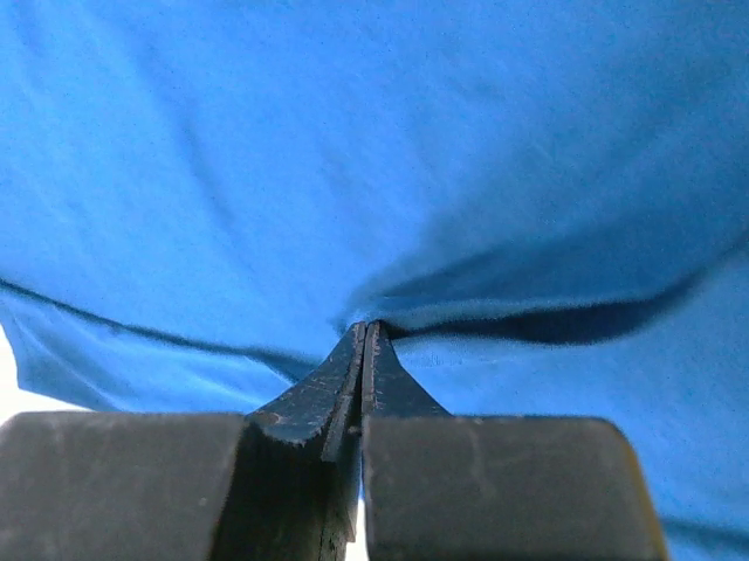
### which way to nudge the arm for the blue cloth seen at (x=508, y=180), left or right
Should be right.

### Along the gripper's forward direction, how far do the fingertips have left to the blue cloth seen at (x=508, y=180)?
Looks like 5.4 cm.

